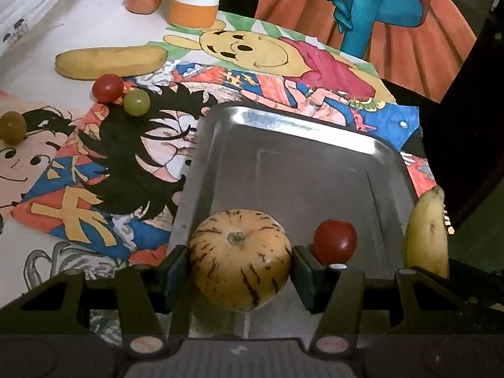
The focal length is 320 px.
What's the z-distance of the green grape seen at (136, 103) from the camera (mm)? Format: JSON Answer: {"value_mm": 275}
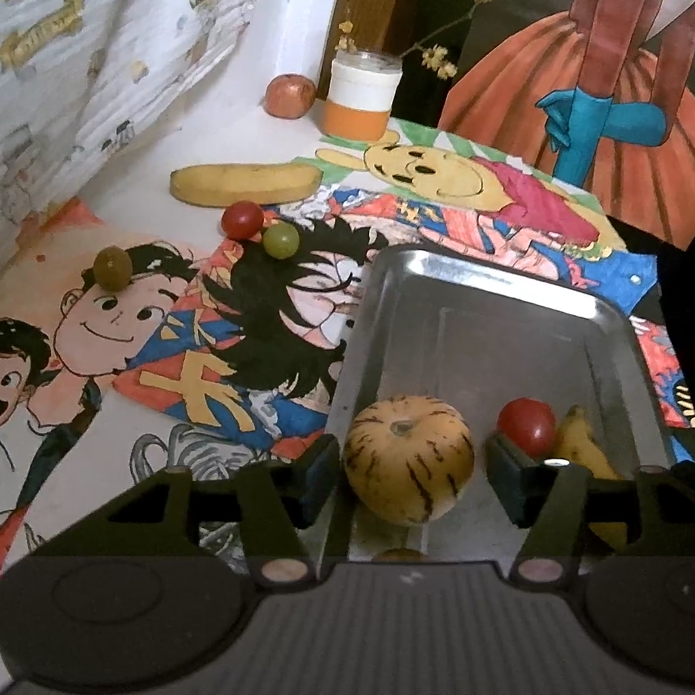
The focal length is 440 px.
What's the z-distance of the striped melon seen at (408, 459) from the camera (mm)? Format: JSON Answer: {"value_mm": 155}
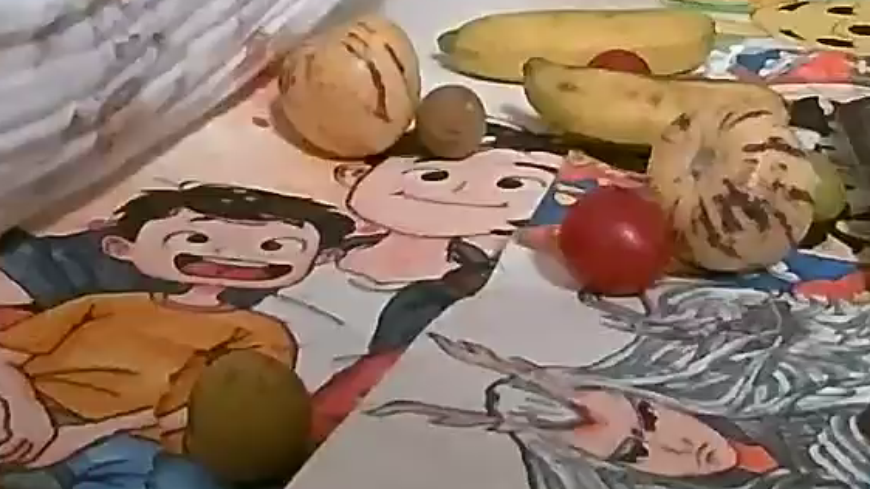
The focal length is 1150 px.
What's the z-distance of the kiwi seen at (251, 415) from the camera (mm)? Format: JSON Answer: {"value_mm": 239}
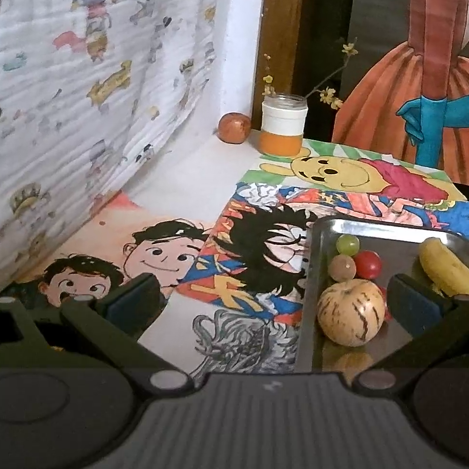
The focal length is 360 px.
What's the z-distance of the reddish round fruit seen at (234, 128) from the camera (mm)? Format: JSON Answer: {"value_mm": 684}
